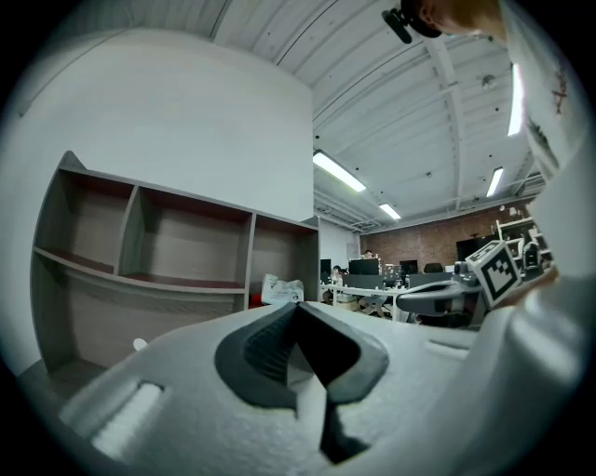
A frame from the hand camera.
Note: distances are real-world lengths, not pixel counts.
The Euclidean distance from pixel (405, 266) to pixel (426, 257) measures 1.02 meters.
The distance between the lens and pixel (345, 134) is 1.66 meters.
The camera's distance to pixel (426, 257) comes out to 3.60 meters.
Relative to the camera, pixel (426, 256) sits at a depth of 3.61 meters.
